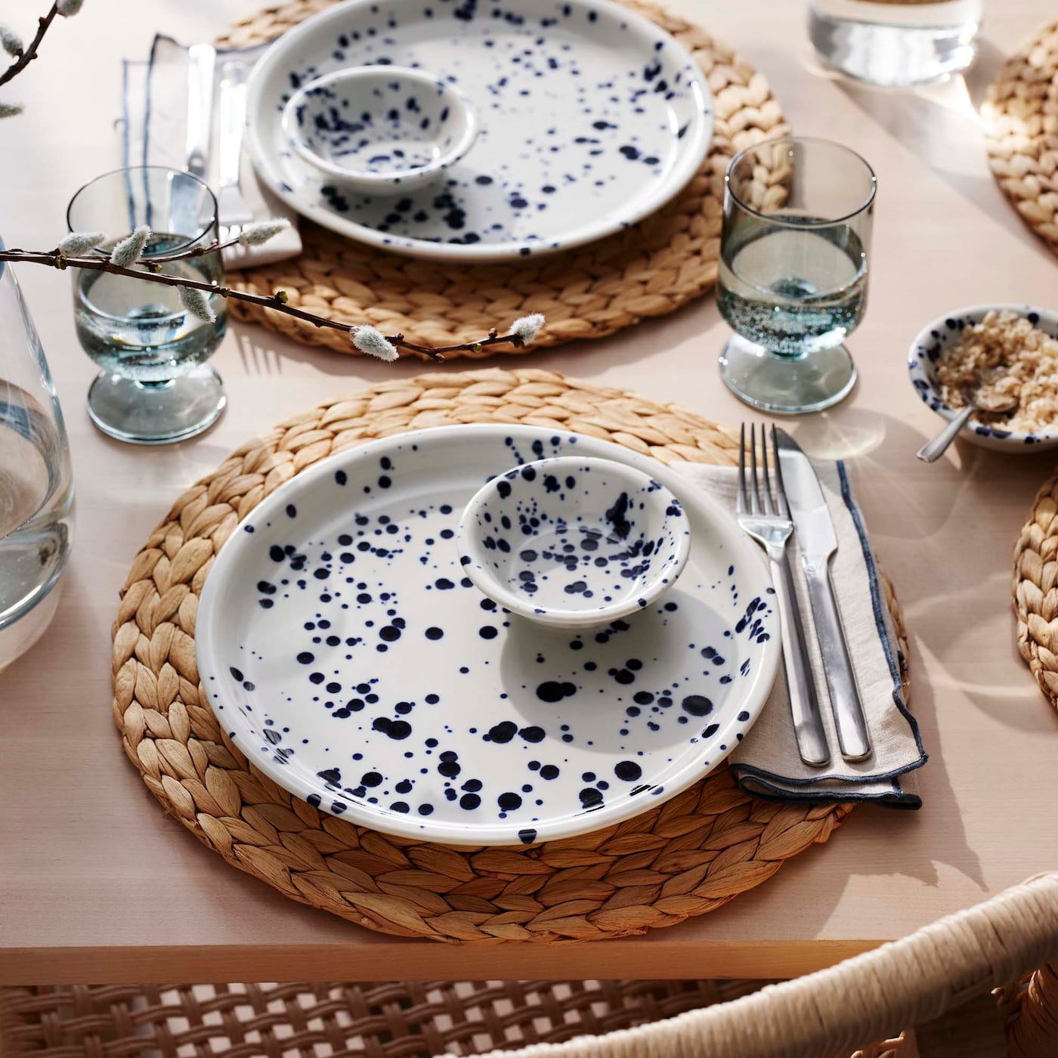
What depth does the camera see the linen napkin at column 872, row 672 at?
It's 86.5 cm away.
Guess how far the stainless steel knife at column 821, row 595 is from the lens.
About 89.4 cm.
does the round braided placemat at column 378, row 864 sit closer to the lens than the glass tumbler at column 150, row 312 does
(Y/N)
Y
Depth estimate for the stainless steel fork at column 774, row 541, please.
Maybe 91.2 cm.
